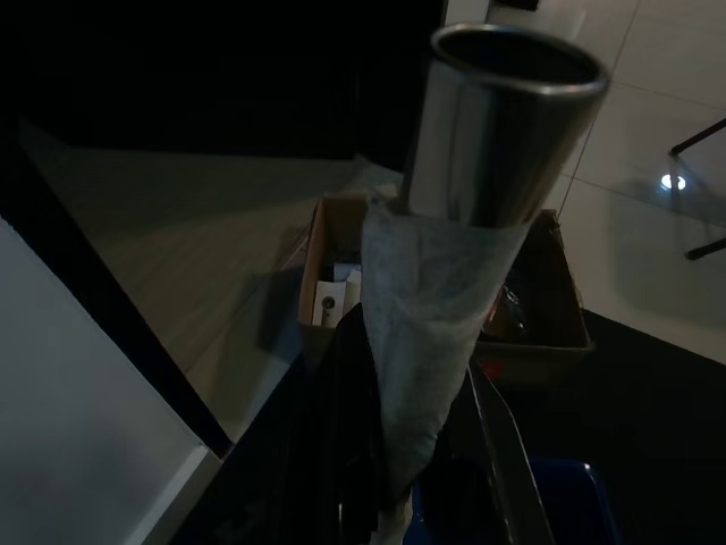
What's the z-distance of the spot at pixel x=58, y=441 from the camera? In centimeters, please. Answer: About 37.0 cm
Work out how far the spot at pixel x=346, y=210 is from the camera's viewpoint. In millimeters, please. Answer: About 776 mm
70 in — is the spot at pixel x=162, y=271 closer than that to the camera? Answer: Yes
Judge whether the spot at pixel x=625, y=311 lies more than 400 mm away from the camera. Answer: Yes
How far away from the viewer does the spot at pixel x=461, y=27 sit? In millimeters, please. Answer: About 63 mm
